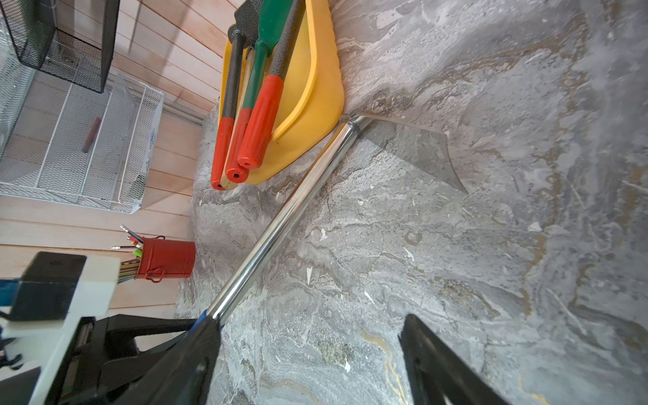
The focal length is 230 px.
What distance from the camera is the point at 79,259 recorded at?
6.13 inches

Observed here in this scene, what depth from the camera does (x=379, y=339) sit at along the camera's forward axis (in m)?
0.204

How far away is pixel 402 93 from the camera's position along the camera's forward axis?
9.21 inches

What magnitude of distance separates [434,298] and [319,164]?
167mm

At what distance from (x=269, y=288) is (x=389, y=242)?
205mm

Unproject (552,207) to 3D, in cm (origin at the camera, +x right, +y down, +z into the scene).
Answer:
(15.1, 0.5, 14.1)

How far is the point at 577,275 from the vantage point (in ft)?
0.422

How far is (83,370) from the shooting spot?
0.157m

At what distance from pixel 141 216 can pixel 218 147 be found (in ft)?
1.752

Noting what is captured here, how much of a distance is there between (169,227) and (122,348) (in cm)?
62.5

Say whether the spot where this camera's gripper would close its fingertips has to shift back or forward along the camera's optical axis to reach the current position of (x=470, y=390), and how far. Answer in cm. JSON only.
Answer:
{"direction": "back", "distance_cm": 3.4}

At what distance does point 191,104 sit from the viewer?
81.9 cm

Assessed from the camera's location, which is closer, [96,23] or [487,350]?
[487,350]

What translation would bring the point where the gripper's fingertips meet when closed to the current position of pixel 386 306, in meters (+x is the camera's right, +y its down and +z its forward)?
(0.068, 0.040, 0.110)

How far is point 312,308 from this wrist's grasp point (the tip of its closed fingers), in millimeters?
190

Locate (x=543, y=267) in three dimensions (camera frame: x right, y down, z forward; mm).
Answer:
(143, 39, 139)

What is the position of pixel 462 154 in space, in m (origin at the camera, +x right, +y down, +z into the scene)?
(0.123, -0.034, 0.183)

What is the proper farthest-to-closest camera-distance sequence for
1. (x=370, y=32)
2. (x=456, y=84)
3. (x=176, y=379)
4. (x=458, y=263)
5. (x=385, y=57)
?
(x=370, y=32)
(x=385, y=57)
(x=456, y=84)
(x=458, y=263)
(x=176, y=379)

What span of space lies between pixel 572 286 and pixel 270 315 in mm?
307

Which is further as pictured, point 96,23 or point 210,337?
point 96,23

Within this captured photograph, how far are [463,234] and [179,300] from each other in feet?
2.336

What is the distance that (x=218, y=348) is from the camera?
9.1 cm

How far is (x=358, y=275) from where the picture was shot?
0.762 ft

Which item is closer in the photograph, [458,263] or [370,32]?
[458,263]

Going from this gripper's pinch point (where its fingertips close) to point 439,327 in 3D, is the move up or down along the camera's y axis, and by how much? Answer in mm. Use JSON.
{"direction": "down", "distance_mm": 41}

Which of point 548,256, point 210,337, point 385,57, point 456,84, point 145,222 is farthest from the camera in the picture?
point 145,222

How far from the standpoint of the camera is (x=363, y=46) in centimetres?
28.8
